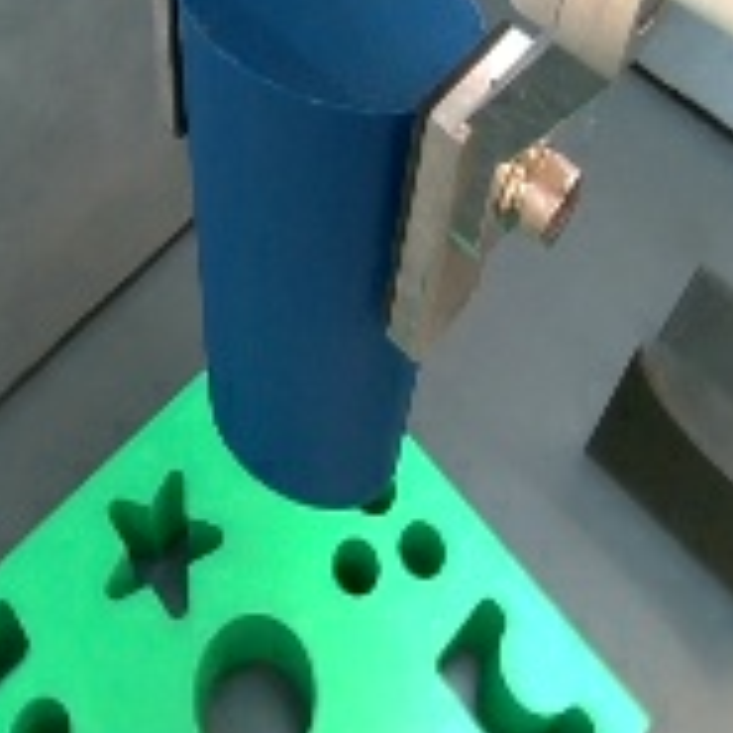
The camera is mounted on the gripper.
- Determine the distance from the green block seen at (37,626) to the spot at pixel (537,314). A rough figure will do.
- About 32 centimeters apart.
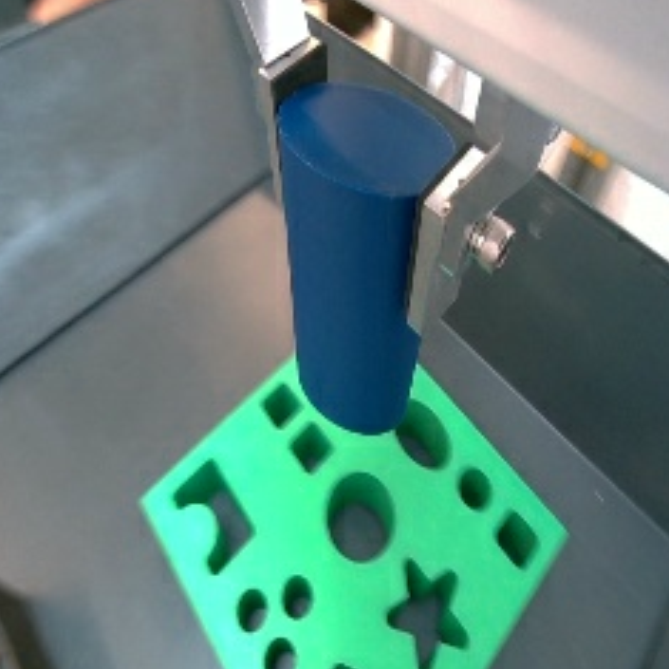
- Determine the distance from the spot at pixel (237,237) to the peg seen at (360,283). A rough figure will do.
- About 43 centimeters apart.
